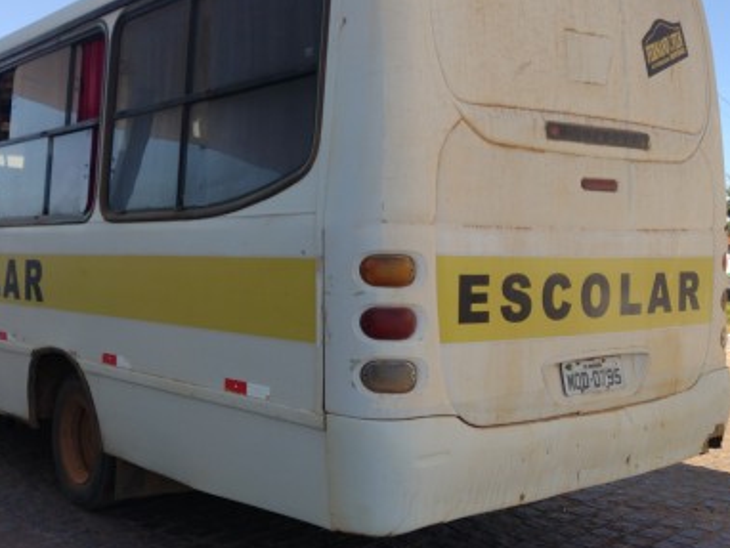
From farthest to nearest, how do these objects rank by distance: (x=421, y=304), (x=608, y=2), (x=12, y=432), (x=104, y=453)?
1. (x=12, y=432)
2. (x=104, y=453)
3. (x=608, y=2)
4. (x=421, y=304)

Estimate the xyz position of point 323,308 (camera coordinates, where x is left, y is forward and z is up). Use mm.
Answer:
(149, 3071, -122)

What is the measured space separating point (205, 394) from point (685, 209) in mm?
2400

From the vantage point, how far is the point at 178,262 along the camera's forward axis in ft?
12.3

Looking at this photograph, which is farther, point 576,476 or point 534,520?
point 534,520

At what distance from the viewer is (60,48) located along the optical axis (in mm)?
4853

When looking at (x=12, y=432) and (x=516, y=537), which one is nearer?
(x=516, y=537)

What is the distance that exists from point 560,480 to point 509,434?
0.37 m

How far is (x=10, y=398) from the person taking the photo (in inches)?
207

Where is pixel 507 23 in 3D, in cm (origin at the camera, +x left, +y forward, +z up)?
(-56, 340, 98)

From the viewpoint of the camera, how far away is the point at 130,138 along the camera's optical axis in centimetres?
420

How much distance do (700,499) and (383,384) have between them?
3.41 m

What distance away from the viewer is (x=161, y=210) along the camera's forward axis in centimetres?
393

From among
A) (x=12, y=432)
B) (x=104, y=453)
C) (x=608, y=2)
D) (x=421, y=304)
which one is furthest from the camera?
(x=12, y=432)

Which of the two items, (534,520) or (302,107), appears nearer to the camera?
(302,107)

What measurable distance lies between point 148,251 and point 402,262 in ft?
4.91

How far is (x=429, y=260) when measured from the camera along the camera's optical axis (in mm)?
3081

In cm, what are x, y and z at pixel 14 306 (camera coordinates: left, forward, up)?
(217, 517, -20)

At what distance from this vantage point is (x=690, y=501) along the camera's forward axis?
5.49m

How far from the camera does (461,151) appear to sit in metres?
3.22

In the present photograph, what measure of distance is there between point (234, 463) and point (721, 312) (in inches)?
100

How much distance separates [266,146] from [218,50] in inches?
23.2

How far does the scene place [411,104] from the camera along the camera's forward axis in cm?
308
